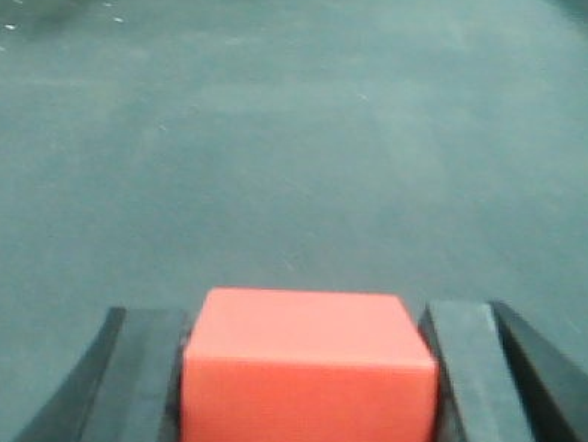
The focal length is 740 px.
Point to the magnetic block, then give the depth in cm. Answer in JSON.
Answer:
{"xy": [308, 409], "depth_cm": 9.5}

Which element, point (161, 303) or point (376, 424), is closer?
point (376, 424)

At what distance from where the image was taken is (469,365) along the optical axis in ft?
0.313

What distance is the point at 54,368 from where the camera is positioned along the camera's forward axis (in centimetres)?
48.1

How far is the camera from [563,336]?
1.606 ft

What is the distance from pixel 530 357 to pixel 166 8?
102.2cm

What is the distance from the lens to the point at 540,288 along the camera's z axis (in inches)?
20.80

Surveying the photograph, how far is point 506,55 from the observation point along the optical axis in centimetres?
86.2

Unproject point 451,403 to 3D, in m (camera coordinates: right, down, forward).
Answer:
(0.019, 0.022, 0.090)

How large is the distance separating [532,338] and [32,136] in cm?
71.1

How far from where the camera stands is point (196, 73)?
0.854 m

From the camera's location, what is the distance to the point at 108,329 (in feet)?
0.339

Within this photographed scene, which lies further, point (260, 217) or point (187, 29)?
point (187, 29)

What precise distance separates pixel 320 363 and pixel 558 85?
0.775 meters

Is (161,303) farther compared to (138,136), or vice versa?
(138,136)

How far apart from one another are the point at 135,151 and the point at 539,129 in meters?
0.393

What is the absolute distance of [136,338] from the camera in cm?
10.0

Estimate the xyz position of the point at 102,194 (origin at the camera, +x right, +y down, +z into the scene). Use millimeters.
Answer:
(-167, -23, 646)

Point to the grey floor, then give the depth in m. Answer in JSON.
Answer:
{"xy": [312, 118], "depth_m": 0.750}
